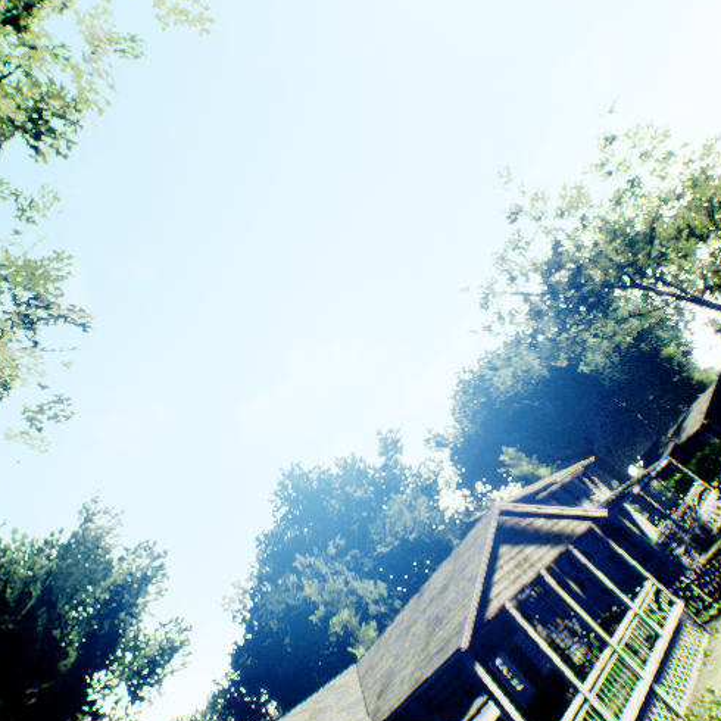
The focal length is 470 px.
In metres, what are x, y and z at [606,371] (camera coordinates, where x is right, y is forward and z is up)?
(37.10, 75.87, -1.78)

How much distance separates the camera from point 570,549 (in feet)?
56.2

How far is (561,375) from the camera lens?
81854 mm

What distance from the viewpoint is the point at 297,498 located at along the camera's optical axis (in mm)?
54207

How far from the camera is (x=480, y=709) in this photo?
10.3 meters

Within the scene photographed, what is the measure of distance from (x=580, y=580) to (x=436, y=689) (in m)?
17.8

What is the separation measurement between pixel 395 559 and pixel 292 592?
12.0 metres

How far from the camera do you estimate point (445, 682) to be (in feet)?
49.0

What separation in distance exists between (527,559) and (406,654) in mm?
4765

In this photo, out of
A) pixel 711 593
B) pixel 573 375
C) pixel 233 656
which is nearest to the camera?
pixel 711 593

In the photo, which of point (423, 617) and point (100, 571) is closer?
point (423, 617)

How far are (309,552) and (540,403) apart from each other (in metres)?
49.3

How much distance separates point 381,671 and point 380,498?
41.0 metres

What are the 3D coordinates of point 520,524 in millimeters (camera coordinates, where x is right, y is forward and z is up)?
(5433, 16918, -5711)

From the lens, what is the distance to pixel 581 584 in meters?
28.5

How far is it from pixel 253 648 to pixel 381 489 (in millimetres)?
20986

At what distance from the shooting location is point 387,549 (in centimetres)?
4559

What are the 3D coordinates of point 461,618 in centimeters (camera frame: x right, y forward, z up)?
(240, 1176, -632)

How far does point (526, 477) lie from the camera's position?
221 feet

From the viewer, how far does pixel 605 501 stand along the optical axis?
3498 centimetres

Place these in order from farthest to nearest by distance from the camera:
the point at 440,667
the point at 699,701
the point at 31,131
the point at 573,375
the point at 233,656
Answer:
the point at 573,375 → the point at 233,656 → the point at 699,701 → the point at 440,667 → the point at 31,131

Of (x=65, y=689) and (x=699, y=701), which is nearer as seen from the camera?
(x=699, y=701)

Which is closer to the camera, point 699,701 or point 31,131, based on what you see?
point 31,131
